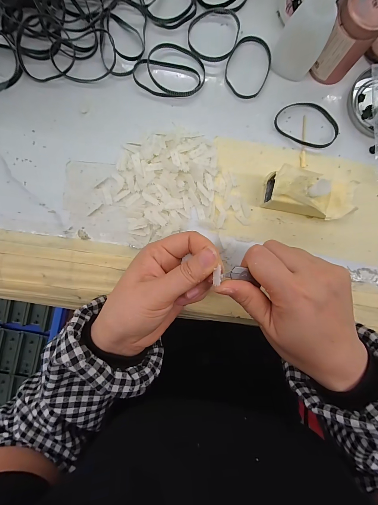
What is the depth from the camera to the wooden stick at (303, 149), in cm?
25.7
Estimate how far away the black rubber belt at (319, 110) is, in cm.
25.6
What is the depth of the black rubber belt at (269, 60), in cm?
25.6
